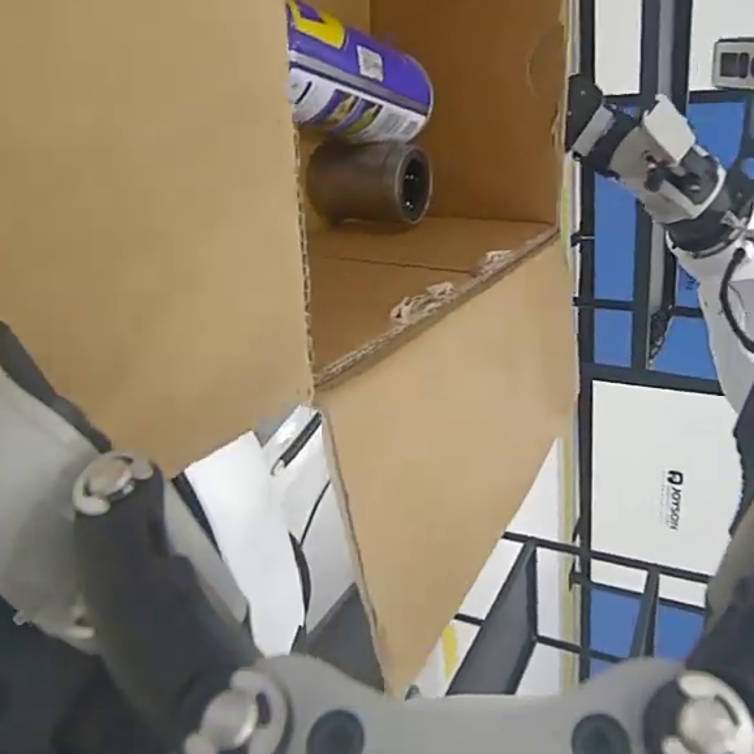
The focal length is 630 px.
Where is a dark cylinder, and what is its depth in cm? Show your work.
Position in the image: (367, 188)
Opposite edges: (367, 225), (370, 143)
Size in pixels = sqrt((370 - 367)**2 + (225 - 143)**2) = 82 px
Actual size ~ 5.4 cm
Distance from the camera = focal length * actual size / size in pixels = 630 * 5.4 / 82 = 41.5 cm
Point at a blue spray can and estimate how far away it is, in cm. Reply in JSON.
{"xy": [350, 70], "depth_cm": 34.3}
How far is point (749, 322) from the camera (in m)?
0.469
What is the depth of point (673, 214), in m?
0.438
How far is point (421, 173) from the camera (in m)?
0.426
